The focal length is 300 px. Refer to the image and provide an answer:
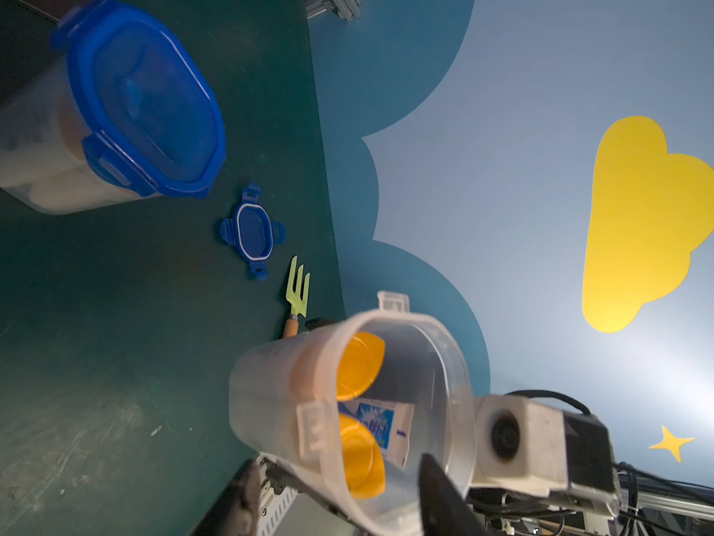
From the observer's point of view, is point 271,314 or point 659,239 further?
point 659,239

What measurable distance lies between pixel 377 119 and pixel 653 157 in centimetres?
48.8

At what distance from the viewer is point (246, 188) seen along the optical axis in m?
0.43

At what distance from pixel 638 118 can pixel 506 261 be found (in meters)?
0.29

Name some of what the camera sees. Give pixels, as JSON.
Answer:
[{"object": "white-blue toothpaste tube", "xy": [380, 424]}]

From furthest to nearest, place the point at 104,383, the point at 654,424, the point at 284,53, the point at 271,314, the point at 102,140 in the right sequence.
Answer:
the point at 654,424 > the point at 284,53 > the point at 271,314 > the point at 104,383 > the point at 102,140

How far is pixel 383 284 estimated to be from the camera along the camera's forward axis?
0.73 meters

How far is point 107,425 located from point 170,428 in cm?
6.6

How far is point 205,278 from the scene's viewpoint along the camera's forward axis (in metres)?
0.35

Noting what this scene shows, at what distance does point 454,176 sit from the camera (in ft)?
2.11

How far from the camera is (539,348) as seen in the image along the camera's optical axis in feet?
2.22

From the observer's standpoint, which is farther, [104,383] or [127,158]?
[104,383]

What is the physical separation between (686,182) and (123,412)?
0.88 meters

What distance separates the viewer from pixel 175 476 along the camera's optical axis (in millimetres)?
296

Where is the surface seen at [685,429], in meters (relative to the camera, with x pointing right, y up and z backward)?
(0.685, -0.314, -0.646)

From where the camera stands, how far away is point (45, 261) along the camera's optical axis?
0.704ft

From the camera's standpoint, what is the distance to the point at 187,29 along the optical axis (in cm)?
35.3

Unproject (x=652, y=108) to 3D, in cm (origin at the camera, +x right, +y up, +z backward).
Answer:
(48.9, 24.6, -55.4)
